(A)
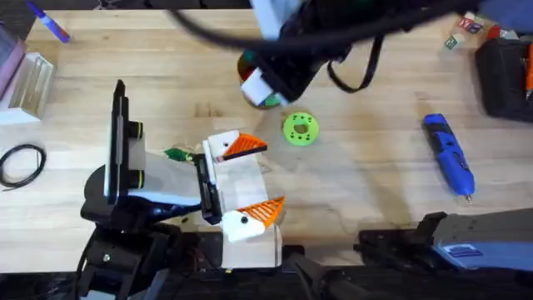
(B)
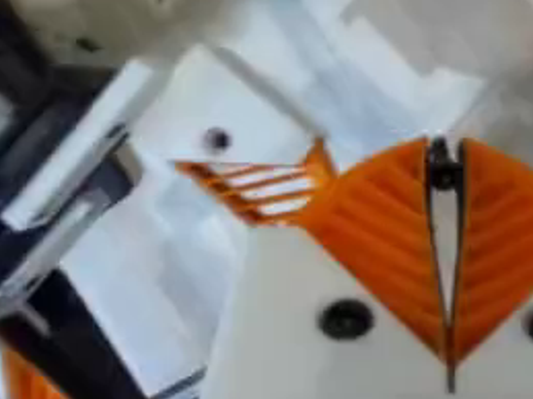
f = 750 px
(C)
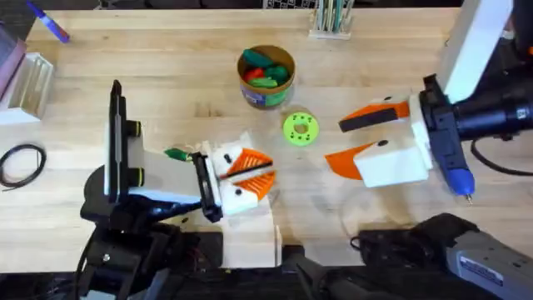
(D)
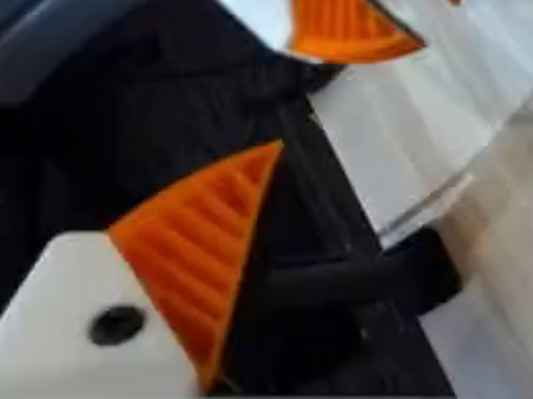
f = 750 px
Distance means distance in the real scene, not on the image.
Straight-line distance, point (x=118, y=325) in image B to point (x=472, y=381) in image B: 39.6 cm.
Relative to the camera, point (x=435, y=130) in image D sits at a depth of 46.6 cm.
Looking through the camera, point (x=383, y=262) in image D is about 46.8 cm away.
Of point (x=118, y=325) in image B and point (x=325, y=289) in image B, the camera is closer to point (x=325, y=289) in image B.
